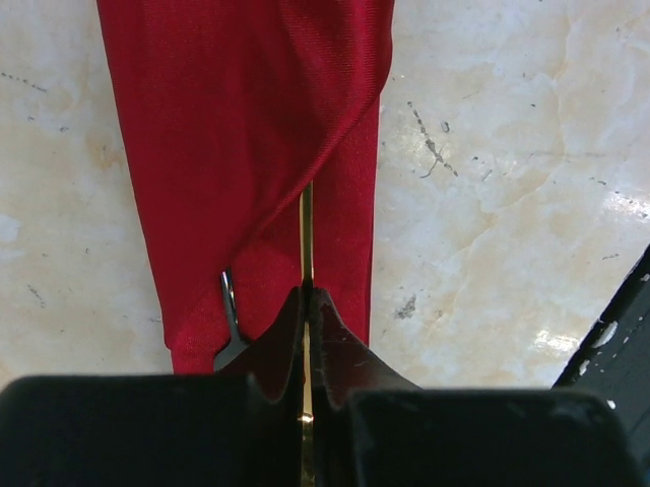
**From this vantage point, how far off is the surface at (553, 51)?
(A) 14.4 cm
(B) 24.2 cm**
A

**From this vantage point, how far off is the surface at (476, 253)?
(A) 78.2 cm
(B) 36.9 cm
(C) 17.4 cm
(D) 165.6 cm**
C

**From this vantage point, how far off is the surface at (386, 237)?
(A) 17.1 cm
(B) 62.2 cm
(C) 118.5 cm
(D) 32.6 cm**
A

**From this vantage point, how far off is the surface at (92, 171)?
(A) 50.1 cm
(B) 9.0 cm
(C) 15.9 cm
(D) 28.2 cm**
C

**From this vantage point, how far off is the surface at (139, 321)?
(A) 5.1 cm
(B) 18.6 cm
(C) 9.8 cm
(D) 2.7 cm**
B

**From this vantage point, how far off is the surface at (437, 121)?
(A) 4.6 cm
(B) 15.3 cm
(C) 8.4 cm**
B

